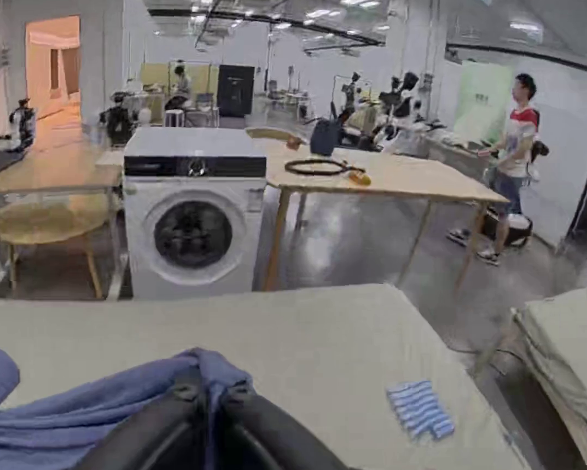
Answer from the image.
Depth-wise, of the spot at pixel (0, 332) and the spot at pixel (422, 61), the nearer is the spot at pixel (0, 332).
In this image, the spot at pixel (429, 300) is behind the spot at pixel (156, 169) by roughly 1.1 m.
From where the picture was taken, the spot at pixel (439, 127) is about 4.0 m away.
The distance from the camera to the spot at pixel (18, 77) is 3.7 m.
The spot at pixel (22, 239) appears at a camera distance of 1.1 m.
